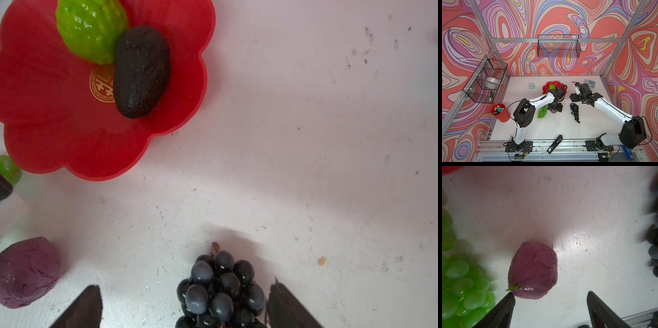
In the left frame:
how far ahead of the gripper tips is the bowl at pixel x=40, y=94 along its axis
Along the gripper's pointing direction, the bowl at pixel x=40, y=94 lies ahead of the fingertips by 0.239 metres.
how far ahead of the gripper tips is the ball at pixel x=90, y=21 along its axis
Along the gripper's pointing direction, the ball at pixel x=90, y=21 lies ahead of the fingertips by 0.221 metres.
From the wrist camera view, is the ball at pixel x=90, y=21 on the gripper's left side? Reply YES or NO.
YES
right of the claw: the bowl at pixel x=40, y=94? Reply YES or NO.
NO
